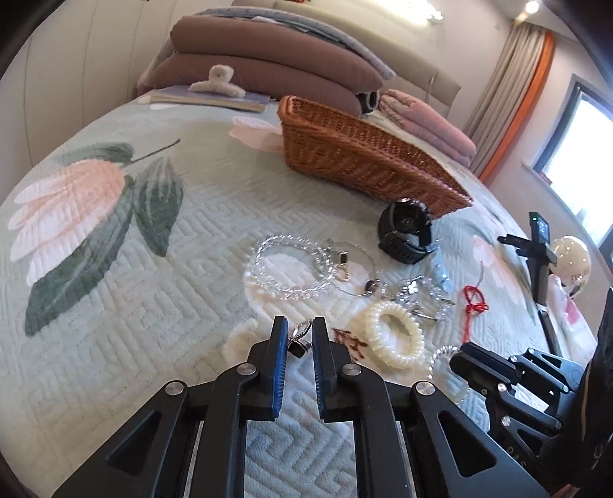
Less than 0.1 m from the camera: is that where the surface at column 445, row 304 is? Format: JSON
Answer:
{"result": false}
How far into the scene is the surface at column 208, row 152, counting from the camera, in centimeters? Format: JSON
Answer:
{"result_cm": 23.9}
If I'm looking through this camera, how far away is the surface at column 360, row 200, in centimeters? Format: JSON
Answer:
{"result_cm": 26.4}
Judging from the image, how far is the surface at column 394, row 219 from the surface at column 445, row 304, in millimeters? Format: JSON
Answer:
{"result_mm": 104}
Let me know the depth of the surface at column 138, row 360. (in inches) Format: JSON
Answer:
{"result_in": 3.7}
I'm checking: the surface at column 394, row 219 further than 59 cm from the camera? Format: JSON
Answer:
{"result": false}
